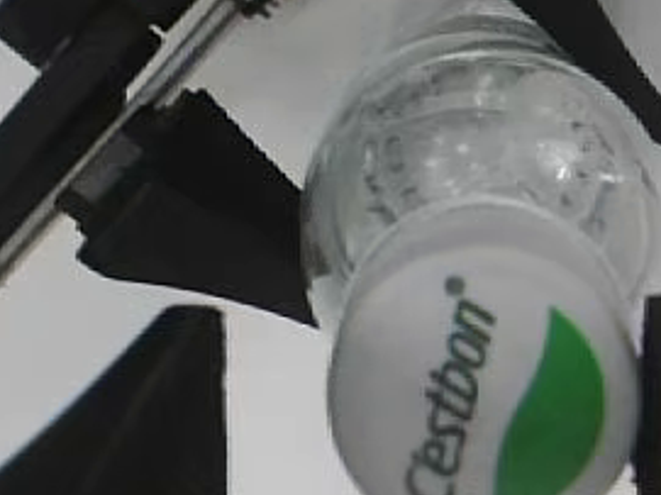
Depth comparison between the point at column 130, row 366 and the point at column 232, row 247: which is farther? The point at column 232, row 247.
Does the point at column 208, row 393 appear deeper in the image than the point at column 120, row 474? Return a boolean. True
depth from camera for the point at column 79, row 49 183 millimeters.
I want to know how far the point at column 442, row 296 is from the camera. 111 millimeters.
What's the spatial distance between the point at column 79, row 49 and the point at column 120, row 474? 106 millimeters.
What's the distance from my viewpoint to the point at column 369, row 179? 163 millimeters.
Q: distance between the point at column 208, row 393 and the point at column 369, row 179? 55 millimeters.
